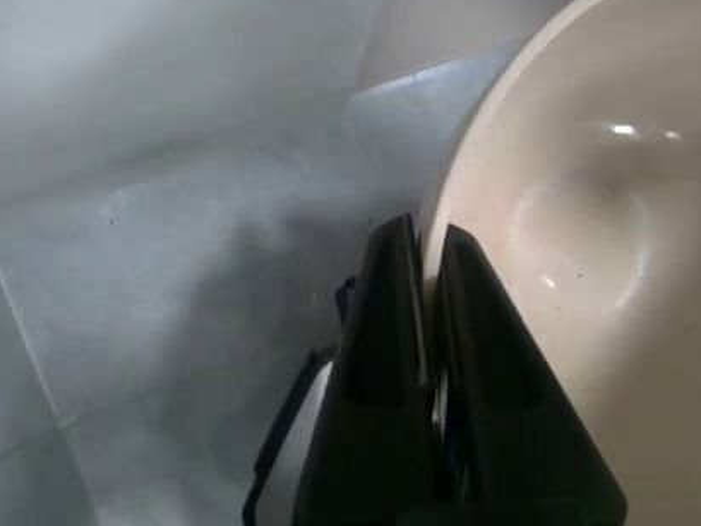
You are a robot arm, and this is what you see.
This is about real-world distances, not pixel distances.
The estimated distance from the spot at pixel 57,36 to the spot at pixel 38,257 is 50.4 cm.
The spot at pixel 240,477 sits 67.8 cm from the camera.
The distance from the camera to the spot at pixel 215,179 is 66.7 cm.
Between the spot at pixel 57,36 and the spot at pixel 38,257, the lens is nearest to the spot at pixel 57,36.
